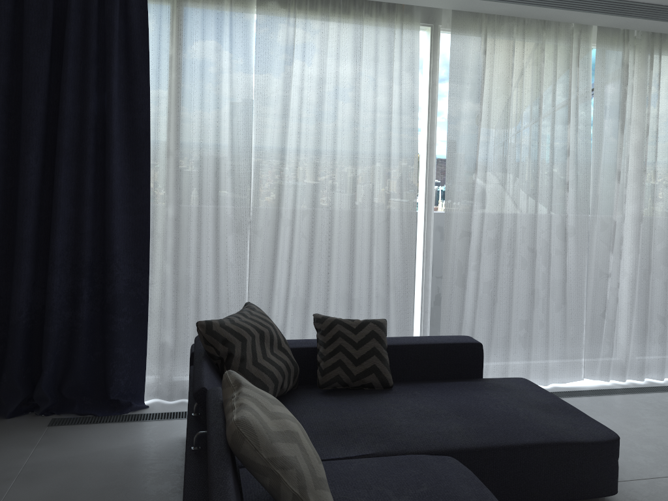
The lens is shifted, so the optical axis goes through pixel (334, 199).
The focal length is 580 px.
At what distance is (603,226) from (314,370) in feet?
7.97

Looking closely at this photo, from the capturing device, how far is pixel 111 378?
11.1 feet

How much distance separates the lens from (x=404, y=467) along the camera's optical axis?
7.09ft

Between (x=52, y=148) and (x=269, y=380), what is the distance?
1.90m

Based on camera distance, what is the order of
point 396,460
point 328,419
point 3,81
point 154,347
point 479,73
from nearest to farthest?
point 396,460, point 328,419, point 3,81, point 154,347, point 479,73

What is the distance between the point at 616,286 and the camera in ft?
13.7

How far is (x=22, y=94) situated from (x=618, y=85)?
389 cm

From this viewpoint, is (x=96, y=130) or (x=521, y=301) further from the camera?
(x=521, y=301)

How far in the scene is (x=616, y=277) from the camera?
418cm

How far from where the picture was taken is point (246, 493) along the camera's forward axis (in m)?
1.95

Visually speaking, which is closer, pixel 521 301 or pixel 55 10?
pixel 55 10

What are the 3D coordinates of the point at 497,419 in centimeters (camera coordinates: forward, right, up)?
(262, 74, -100)

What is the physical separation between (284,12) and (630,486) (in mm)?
3201

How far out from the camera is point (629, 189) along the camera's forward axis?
13.9 ft

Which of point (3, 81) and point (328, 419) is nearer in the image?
point (328, 419)

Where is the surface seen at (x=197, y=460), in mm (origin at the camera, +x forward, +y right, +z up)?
(1886, -447, -857)

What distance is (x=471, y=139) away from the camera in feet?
12.7

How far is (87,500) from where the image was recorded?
2431 millimetres

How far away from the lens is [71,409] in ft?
10.9

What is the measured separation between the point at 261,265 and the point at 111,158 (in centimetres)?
112

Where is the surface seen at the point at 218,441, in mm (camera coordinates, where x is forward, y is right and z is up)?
(1658, -331, -699)

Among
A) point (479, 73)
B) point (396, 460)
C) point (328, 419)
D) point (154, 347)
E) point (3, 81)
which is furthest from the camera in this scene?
point (479, 73)

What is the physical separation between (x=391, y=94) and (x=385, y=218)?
812 mm
